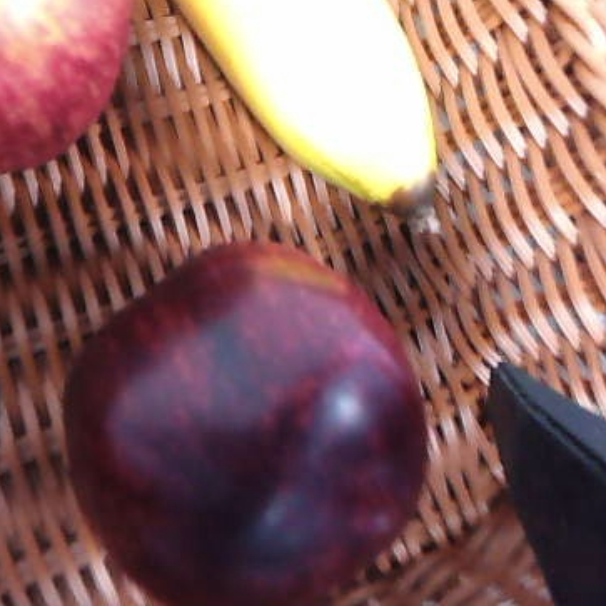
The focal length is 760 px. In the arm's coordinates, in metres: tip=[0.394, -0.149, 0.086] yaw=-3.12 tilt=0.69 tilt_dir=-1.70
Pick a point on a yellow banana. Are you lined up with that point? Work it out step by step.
Yellow banana: at (259, 5)
Where the gripper would land, going straight down: (252, 388)
Offset right in the image ≈ 0.003 m
Offset up in the image ≈ 0.075 m
Image right, in the arm's axes = (cos(yaw), sin(yaw)) = (cos(-3.12), sin(-3.12)) = (-1.000, -0.022)
Image up, in the arm's axes = (-sin(yaw), cos(yaw)) = (0.022, -1.000)
Move = offset right · image right + offset up · image up = 0.003 · (-1.000, -0.022) + 0.075 · (0.022, -1.000) = (-0.001, -0.075) m
Goal = tip + move = (0.394, -0.149) + (-0.001, -0.075) = (0.393, -0.224) m
Distance to move = √((-0.001)² + (-0.075)²) = 0.075 m
Lined up (within 0.02 m)? 0.075 ≥ 0.02, so no
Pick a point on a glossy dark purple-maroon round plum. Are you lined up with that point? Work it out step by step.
Glossy dark purple-maroon round plum: at (246, 424)
Where the gripper would land, going straight down: (252, 388)
Offset right in the image ≈ -0.003 m
Offset up in the image ≈ -0.006 m
Image right, in the arm's axes = (cos(yaw), sin(yaw)) = (cos(-3.12), sin(-3.12)) = (-1.000, -0.022)
Image up, in the arm's axes = (-sin(yaw), cos(yaw)) = (0.022, -1.000)
Move = offset right · image right + offset up · image up = -0.003 · (-1.000, -0.022) + (-0.006) · (0.022, -1.000) = (0.003, 0.006) m
Goal = tip + move = (0.394, -0.149) + (0.003, 0.006) = (0.397, -0.143) m
Distance to move = √(0.003² + 0.006²) = 0.007 m
Lined up (within 0.02 m)? 0.007 < 0.02, so yes
